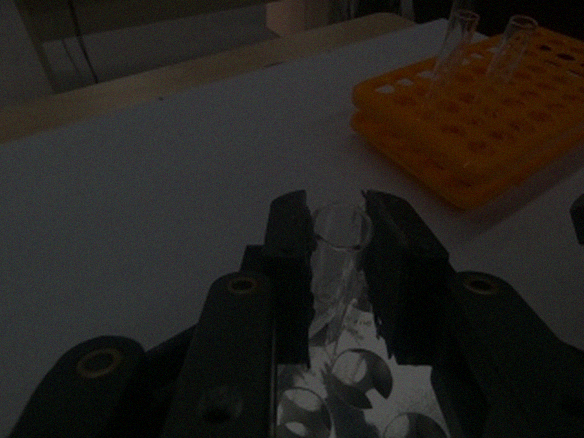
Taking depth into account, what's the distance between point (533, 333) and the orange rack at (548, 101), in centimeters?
29.3 centimeters
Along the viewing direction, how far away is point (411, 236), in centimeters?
8.3 centimeters
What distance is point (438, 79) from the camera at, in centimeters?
25.7 centimeters
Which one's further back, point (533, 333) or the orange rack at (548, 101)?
The orange rack at (548, 101)
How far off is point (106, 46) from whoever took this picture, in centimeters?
201.0 centimeters
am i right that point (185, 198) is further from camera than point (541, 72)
Nope
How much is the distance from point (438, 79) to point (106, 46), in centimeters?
218.8 centimeters
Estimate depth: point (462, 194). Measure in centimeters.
25.6 centimeters
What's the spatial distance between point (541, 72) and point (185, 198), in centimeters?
31.0 centimeters
